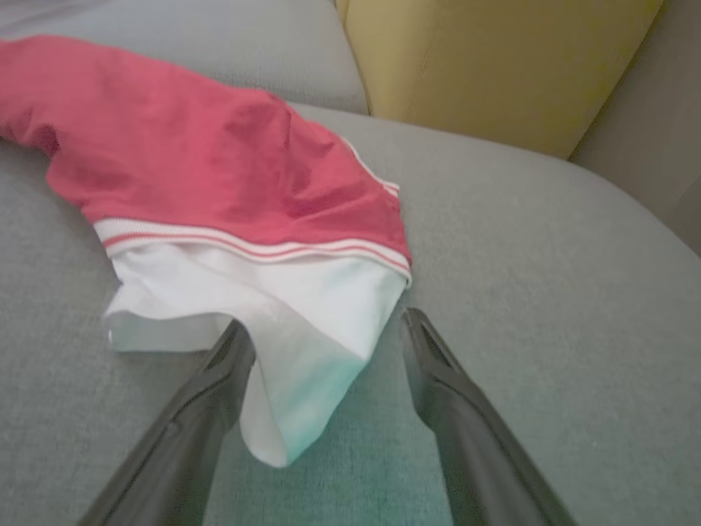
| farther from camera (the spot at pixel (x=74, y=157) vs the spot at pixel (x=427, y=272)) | the spot at pixel (x=427, y=272) |
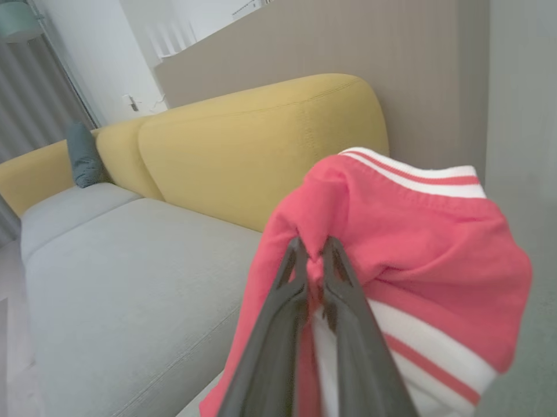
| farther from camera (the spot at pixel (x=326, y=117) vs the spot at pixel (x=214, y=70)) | the spot at pixel (x=214, y=70) |
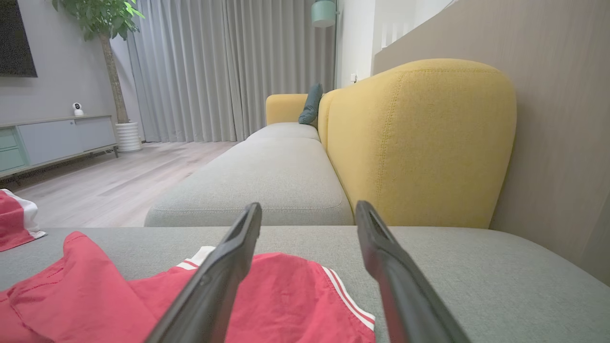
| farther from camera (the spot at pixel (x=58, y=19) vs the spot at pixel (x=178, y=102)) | the spot at pixel (x=178, y=102) |
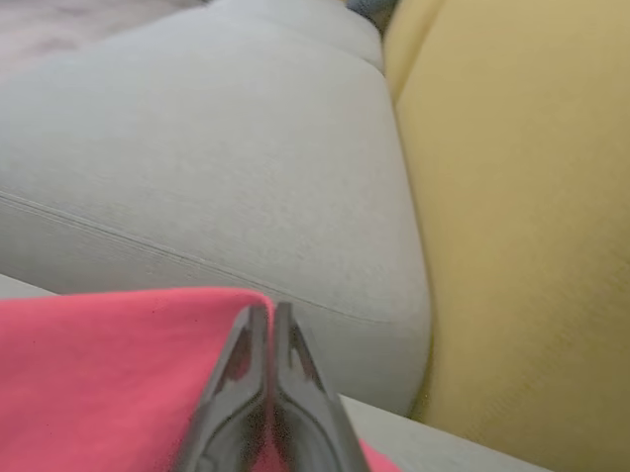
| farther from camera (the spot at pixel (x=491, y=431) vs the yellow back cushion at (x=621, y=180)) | the spot at pixel (x=491, y=431) |
